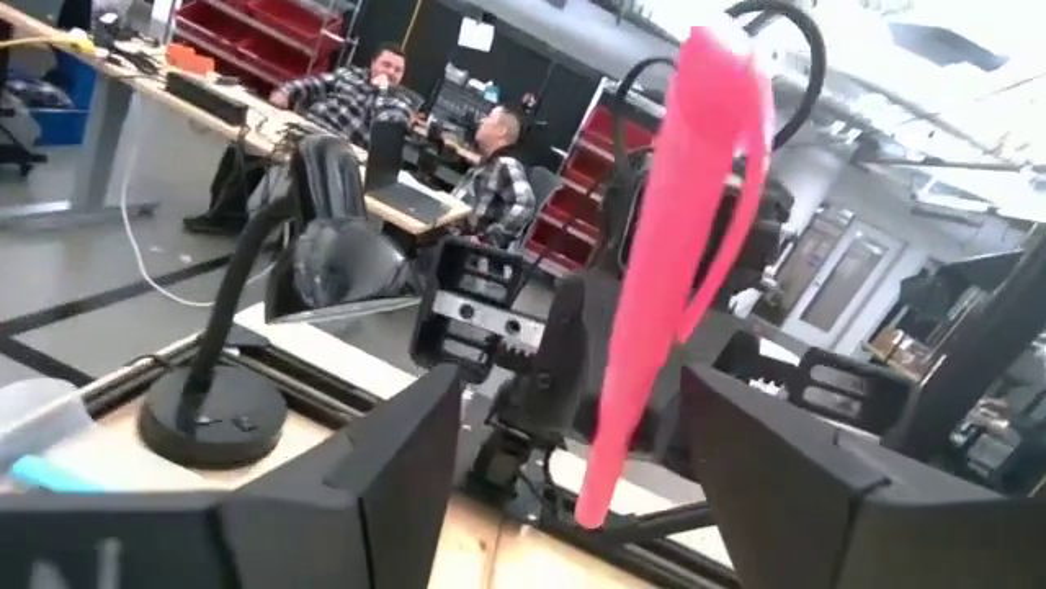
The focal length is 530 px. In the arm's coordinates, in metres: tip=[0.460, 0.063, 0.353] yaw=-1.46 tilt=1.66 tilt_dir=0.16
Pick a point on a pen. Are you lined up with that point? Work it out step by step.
Pen: pixel (670, 260)
Spot straight below the gripper: (576, 391)
Gap right in the picture ≈ -0.001 m
Gap up in the picture ≈ -0.014 m, after correcting for the viewing angle (in raw pixels, the point is above the landing spot)
Picture right, in the arm's axes = (cos(yaw), sin(yaw)) = (cos(-1.46), sin(-1.46)) = (0.111, -0.994)
Picture up, in the arm's axes = (-sin(yaw), cos(yaw)) = (0.994, 0.111)
Move = gap right · picture right + gap up · picture up = -0.001 · (0.111, -0.994) + (-0.014) · (0.994, 0.111) = (-0.014, -0.001) m
Goal = tip + move = (0.460, 0.063) + (-0.014, -0.001) = (0.446, 0.062) m
Distance to move = √((-0.014)² + (-0.001)²) = 0.014 m
Lined up (within 0.02 m)? 0.014 < 0.02, so yes
